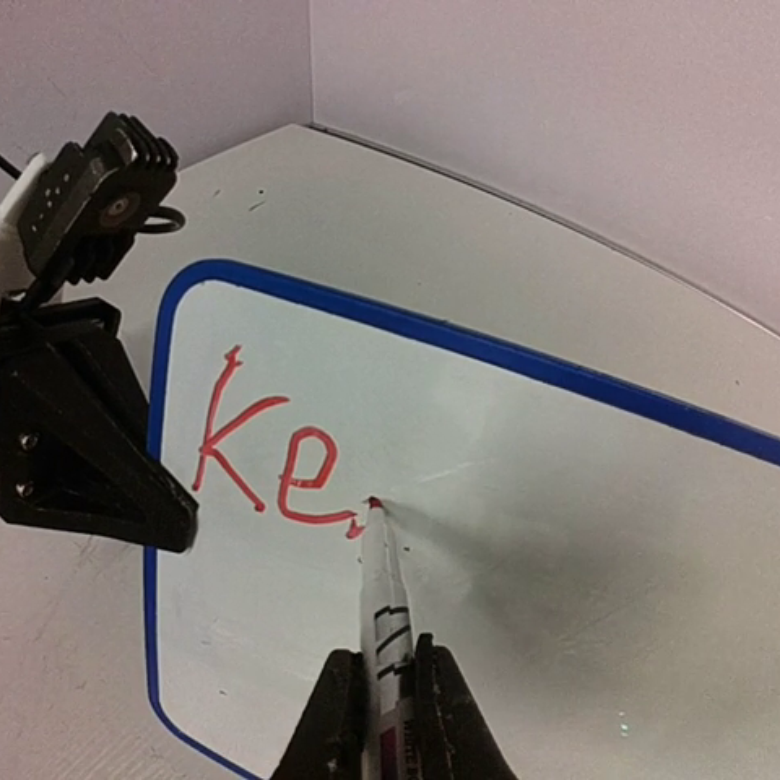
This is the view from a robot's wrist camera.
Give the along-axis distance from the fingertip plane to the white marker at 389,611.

0.01 m.

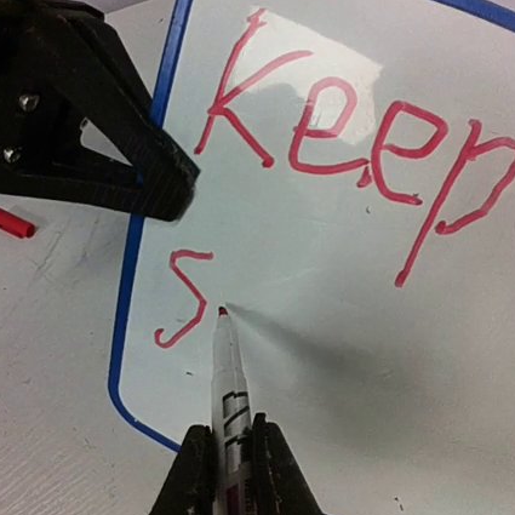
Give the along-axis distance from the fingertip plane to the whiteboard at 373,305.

0.04 m.

